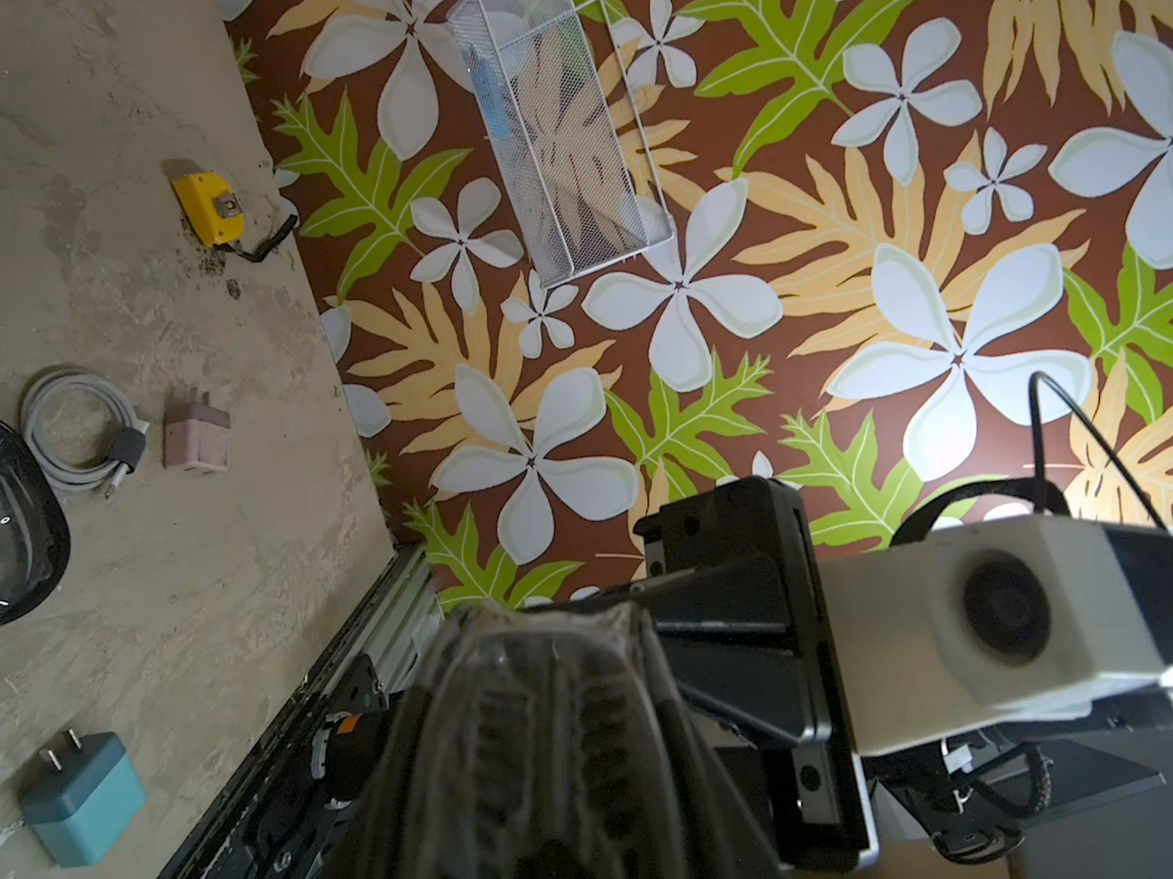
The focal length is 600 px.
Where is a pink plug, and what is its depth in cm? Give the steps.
Pixel: (196, 427)
Endpoints: (194, 472), (199, 396)
Size in the image = √((199 − 194)² + (472 − 396)²) = 76 px
Physical size ≈ 5.4 cm
Depth = focal length × physical size ÷ size in the image = 600 × 5.4 ÷ 76 = 42.6 cm
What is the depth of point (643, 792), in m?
0.061
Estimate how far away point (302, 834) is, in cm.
47.8
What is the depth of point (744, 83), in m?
0.650
